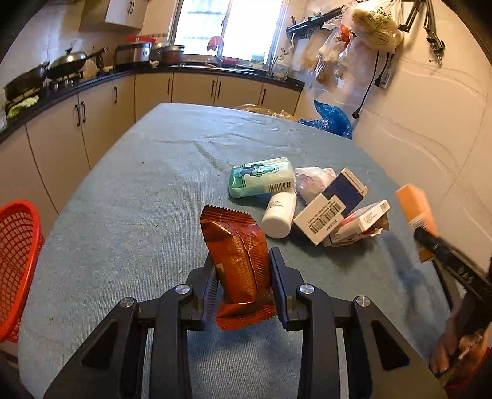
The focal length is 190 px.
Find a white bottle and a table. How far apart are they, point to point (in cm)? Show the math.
White bottle: pixel (280, 215), depth ≈ 17.6 cm
Table: pixel (138, 190), depth ≈ 19.6 cm
Offset across the image ≈ 15.9 cm
Depth offset = 19.6 − 17.6 = 2.0 cm
Straight-line distance = √(offset across the image² + depth offset²) = √(15.9² + 2.0²) = 16.0 cm
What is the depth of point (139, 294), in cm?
11.6
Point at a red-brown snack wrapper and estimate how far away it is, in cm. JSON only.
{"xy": [238, 261], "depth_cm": 9.5}
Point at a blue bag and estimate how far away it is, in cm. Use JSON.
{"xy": [332, 118], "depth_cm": 83.4}
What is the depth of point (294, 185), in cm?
20.8
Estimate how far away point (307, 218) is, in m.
0.172
